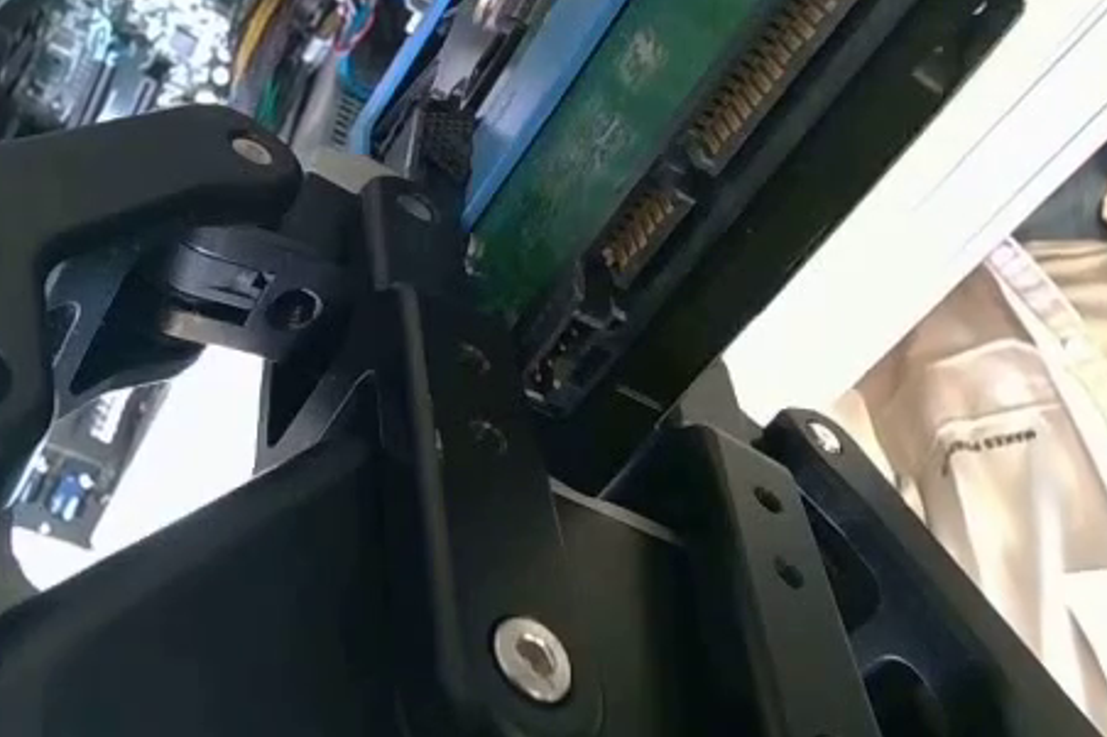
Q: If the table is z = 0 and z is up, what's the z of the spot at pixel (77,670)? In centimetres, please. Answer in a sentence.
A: Its height is 37.7 cm.
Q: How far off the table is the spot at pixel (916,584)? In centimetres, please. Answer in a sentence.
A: Its height is 35.2 cm.
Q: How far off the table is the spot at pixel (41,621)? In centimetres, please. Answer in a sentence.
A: Its height is 37.4 cm.
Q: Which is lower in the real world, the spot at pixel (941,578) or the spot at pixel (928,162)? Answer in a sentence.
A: It's the spot at pixel (928,162).
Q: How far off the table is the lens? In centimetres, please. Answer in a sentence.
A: It's 41.1 cm up.
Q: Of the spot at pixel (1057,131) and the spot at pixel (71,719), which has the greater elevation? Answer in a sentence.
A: The spot at pixel (71,719) is higher.
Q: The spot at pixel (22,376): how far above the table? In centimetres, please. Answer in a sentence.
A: Its height is 35.9 cm.
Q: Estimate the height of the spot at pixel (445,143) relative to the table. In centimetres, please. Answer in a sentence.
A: Its height is 28.9 cm.
